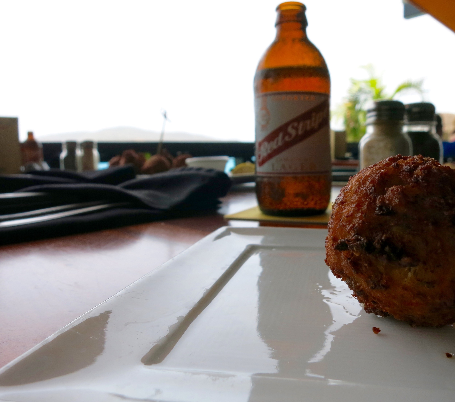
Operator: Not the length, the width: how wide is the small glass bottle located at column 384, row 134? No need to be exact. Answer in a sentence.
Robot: The true width of the small glass bottle located at column 384, row 134 is 5cm.
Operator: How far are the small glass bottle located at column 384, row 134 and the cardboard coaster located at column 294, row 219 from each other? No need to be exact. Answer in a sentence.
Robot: The estimated distance from the cardboard coaster located at column 294, row 219 to the small glass bottle located at column 384, row 134 is 18cm.
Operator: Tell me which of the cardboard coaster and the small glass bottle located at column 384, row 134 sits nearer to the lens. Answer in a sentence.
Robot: Between the cardboard coaster and the small glass bottle located at column 384, row 134, the one closer to the camera is the cardboard coaster.
